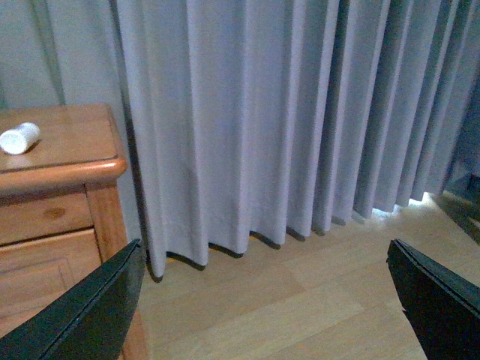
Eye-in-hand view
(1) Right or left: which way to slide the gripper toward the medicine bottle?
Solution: Left
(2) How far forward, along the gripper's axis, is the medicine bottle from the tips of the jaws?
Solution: 27.5 centimetres
